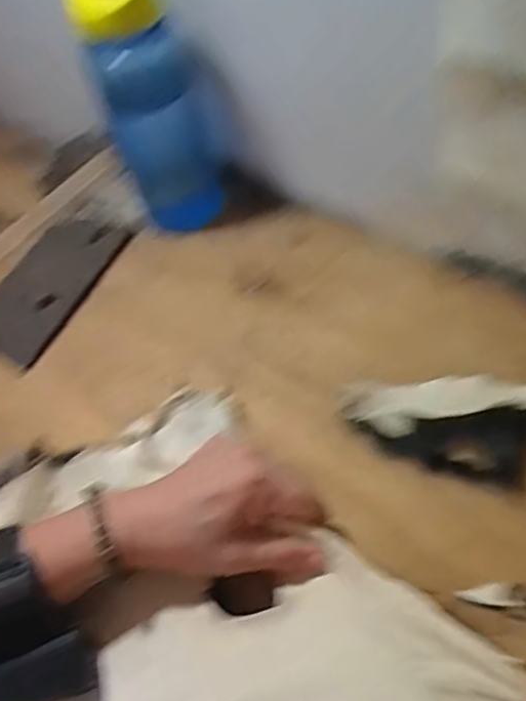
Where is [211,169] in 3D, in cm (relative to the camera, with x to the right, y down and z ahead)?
(-5.0, -18.0, 63.1)

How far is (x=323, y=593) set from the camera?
0.375 metres

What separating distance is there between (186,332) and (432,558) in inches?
10.44

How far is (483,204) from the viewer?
49.0 cm

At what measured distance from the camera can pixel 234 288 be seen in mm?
554

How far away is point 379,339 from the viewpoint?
51.4 cm

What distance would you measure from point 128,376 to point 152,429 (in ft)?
0.190

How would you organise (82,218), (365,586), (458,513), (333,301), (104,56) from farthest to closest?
(82,218) > (333,301) > (104,56) > (458,513) > (365,586)

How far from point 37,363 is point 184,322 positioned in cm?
12.6

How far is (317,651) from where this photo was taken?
1.161 ft

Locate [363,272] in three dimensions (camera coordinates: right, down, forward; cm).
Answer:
(9.1, -7.1, 55.8)

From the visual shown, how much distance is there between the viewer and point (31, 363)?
1.784 ft

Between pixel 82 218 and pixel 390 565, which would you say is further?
pixel 82 218

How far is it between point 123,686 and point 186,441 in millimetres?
161

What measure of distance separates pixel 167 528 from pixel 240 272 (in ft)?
0.846

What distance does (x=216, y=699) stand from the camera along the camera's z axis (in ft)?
1.159

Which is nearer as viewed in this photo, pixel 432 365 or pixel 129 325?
pixel 432 365

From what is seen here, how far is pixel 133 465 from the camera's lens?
466 millimetres

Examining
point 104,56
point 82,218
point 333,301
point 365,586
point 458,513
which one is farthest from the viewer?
point 82,218

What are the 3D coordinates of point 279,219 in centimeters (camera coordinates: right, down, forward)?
(1.7, -12.5, 59.9)

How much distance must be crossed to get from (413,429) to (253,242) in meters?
0.245

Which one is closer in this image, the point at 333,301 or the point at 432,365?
the point at 432,365

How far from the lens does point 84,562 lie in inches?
14.82
